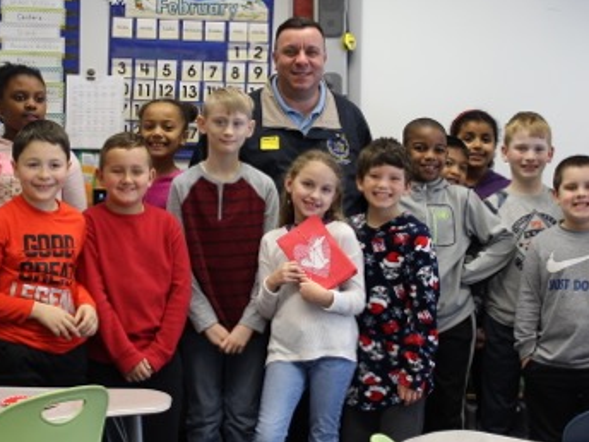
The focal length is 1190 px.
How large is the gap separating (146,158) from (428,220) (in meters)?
0.97

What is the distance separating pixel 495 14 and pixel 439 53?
329 mm

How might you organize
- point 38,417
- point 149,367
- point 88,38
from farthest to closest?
point 88,38, point 149,367, point 38,417

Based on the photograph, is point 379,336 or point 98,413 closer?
point 98,413

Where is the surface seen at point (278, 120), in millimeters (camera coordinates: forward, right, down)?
(4008, -55, -338)

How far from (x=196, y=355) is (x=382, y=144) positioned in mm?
895

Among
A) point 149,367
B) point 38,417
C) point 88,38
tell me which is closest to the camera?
point 38,417

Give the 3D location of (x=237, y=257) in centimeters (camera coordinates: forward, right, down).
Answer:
(381, -18, 12)

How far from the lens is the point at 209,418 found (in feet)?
12.5

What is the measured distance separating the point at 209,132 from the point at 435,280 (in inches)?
33.4

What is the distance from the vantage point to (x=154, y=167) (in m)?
4.23

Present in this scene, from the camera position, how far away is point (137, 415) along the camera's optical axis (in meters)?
3.02

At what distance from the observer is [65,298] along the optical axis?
3545 mm

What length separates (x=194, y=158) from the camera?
4.04m

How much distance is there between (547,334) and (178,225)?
4.01 feet

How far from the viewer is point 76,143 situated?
5.35m

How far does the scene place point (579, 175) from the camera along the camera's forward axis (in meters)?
3.75

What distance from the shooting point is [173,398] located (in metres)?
3.71

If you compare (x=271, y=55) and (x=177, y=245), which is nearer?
(x=177, y=245)

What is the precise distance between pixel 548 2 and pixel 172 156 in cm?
221

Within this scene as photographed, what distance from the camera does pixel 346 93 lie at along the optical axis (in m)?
5.43

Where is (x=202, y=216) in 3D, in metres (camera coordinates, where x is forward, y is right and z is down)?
(3.79, -0.29, -0.01)

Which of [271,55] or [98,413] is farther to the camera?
[271,55]
